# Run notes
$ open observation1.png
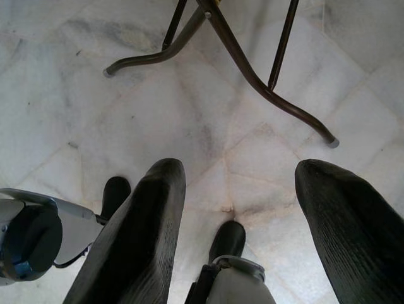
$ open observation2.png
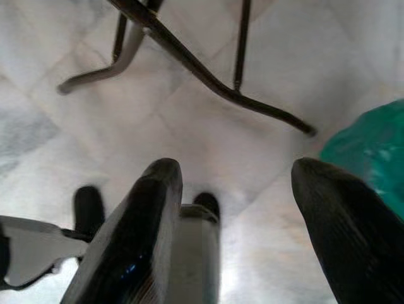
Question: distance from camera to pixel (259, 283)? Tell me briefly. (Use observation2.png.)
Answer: I'd estimate 59.1 cm.

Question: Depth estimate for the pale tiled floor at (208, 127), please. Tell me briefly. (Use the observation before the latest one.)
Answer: Depth: 68.6 cm.

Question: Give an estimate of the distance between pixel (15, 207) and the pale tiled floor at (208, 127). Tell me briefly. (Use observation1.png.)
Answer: Estimated: 48.0 cm.

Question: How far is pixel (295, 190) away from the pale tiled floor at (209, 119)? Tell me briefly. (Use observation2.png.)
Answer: Estimated: 53.6 cm.

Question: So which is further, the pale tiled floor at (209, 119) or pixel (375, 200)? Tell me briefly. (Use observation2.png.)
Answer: The pale tiled floor at (209, 119) is the more distant one.

